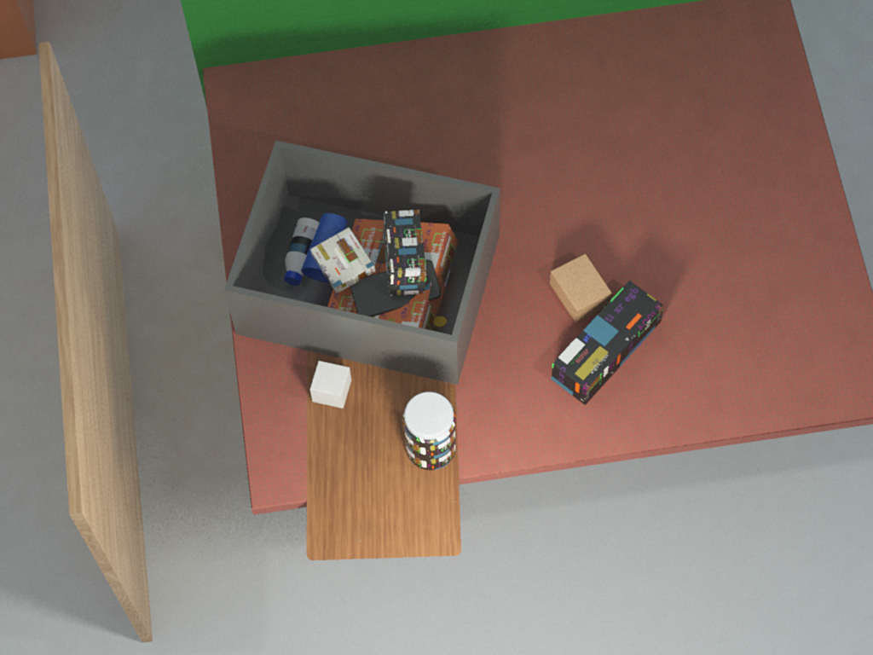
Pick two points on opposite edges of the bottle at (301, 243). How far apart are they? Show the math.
True size ≈ 12.4 cm
Endpoints: (289, 283), (309, 218)
Apparent size = √((309 - 289)² + (283 - 218)²) = 68 px
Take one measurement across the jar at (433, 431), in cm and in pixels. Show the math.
True size ≈ 8.3 cm
Endpoints: (404, 431), (455, 431)
Apparent size = 455 - 404 = 51 px
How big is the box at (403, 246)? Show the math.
True size ≈ 14.1 cm
Endpoints: (400, 211), (409, 293)
Apparent size = √((409 - 400)² + (293 - 211)²) = 82 px
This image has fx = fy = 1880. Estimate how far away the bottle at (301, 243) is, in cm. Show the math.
Distance from the camera = focal length · true size / apparent size = 1880 · 12.4 / 68 = 342.8 cm
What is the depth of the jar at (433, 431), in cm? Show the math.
Distance from the camera = focal length · true size / apparent size = 1880 · 8.3 / 51 = 306.0 cm
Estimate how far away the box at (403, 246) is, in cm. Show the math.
Distance from the camera = focal length · true size / apparent size = 1880 · 14.1 / 82 = 323.3 cm
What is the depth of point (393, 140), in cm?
344.2
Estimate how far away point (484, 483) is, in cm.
378.7
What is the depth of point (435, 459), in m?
3.11
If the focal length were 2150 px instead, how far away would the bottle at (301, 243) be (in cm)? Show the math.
Distance from the camera = focal length · true size / apparent size = 2150 · 12.4 / 68 = 392.1 cm
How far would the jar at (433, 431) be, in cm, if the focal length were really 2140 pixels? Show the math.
Distance from the camera = focal length · true size / apparent size = 2140 · 8.3 / 51 = 348.3 cm
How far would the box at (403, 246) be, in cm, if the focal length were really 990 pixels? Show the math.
Distance from the camera = focal length · true size / apparent size = 990 · 14.1 / 82 = 170.2 cm
